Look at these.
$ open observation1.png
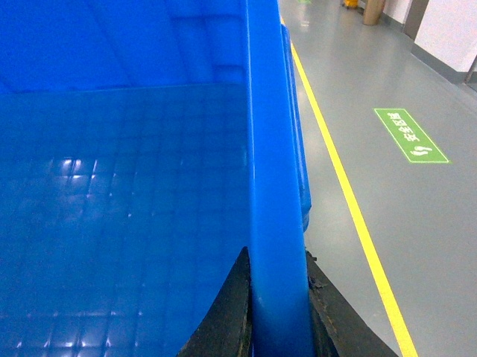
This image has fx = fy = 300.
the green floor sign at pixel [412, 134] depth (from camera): 216.4 cm.
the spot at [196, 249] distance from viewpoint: 24.3 cm.
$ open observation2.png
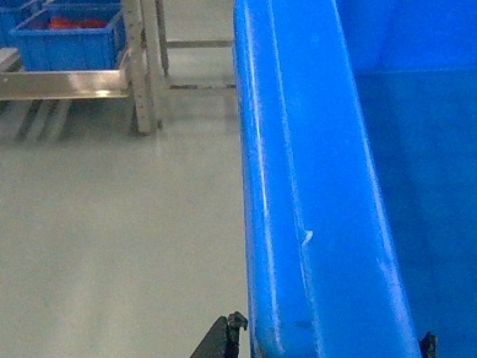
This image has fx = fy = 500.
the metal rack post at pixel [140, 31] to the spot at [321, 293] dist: 186.8 cm.
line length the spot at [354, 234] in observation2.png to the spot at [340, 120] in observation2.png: 2.4 cm.
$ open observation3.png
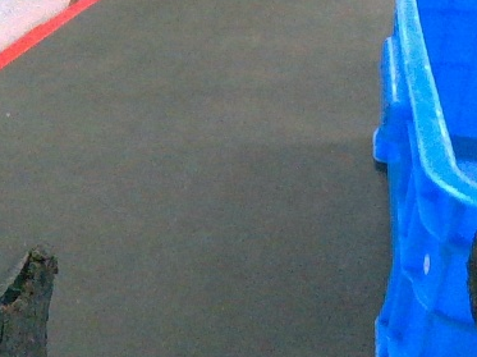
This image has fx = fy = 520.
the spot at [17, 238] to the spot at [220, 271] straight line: 18.0 cm.
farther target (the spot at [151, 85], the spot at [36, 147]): The spot at [151, 85].
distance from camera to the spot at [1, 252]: 42.5 cm.
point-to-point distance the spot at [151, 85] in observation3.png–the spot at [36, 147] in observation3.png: 19.0 cm.
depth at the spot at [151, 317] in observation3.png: 36.9 cm.
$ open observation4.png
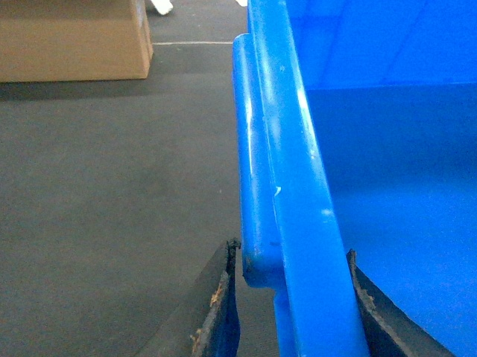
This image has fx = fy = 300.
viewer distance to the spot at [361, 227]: 24.8 cm.
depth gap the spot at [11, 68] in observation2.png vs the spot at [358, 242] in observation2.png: 174.7 cm.
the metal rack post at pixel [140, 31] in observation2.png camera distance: 182.7 cm.
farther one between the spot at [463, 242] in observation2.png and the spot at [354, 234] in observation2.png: The spot at [463, 242] in observation2.png.
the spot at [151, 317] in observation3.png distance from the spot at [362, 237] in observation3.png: 18.2 cm.
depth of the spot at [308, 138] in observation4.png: 9.0 cm.
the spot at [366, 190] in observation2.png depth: 8.3 cm.
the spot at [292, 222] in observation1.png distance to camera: 8.6 cm.
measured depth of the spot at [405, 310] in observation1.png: 117.5 cm.
